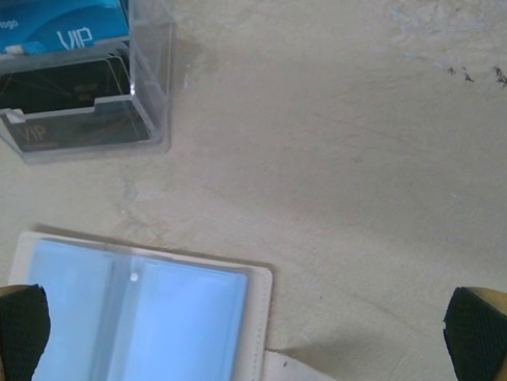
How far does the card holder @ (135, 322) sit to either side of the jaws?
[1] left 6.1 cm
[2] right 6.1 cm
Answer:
[1]
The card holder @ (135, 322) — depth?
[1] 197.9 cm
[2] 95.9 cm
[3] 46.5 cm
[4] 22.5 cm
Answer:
[4]
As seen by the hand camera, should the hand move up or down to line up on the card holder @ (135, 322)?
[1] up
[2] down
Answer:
[2]
